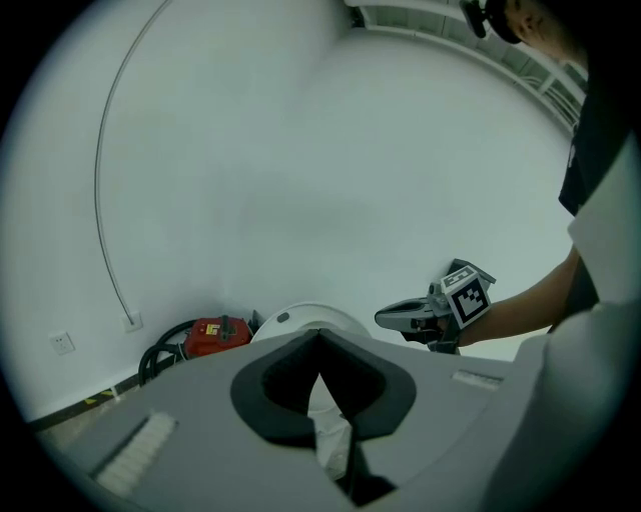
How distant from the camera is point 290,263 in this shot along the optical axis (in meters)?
0.744

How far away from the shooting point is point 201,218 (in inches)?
22.00

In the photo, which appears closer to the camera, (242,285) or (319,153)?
(319,153)

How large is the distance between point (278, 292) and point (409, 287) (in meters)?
0.641

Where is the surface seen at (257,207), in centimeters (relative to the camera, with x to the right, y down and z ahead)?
(-34.0, -26.1, 75.9)

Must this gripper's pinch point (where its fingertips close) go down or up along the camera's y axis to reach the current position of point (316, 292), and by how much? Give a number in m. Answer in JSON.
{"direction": "down", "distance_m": 0.126}

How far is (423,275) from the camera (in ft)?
1.915

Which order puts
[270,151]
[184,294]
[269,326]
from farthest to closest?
1. [270,151]
2. [184,294]
3. [269,326]

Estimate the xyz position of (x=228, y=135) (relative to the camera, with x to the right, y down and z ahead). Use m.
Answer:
(-0.391, -0.512, 0.480)

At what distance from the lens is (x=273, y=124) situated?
65.0cm

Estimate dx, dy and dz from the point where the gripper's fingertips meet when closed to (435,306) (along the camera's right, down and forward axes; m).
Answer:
(0.191, 0.036, 0.111)

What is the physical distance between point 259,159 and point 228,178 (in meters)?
0.214

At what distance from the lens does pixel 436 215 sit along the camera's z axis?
1.758 ft

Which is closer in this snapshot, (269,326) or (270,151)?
(269,326)

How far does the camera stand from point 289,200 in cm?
70.9

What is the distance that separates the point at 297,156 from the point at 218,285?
2.813 feet

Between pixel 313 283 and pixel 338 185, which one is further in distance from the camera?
pixel 313 283

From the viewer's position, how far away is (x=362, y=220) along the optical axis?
0.630m

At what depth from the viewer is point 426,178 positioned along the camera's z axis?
525 millimetres

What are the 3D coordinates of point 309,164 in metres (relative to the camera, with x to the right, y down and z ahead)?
(-0.054, -0.441, 0.662)

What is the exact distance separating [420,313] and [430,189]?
56.2cm

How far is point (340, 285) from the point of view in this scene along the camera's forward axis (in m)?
0.690

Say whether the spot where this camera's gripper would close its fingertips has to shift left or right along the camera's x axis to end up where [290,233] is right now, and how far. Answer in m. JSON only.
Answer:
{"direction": "left", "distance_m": 0.156}

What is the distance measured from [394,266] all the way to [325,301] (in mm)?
360

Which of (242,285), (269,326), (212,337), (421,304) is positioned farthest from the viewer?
(242,285)

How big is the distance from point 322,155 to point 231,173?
434mm

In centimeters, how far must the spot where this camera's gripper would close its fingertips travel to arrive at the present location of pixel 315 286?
62.0
